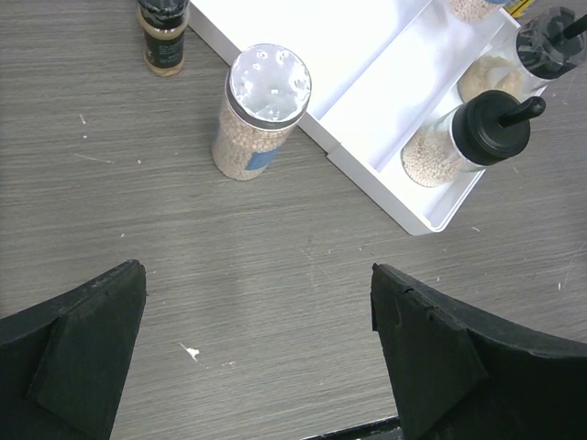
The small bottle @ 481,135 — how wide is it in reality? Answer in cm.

Roughly 5.8 cm.

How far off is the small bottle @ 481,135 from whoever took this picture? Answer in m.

Its depth is about 0.332 m.

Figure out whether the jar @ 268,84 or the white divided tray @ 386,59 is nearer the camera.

The closer one is the jar.

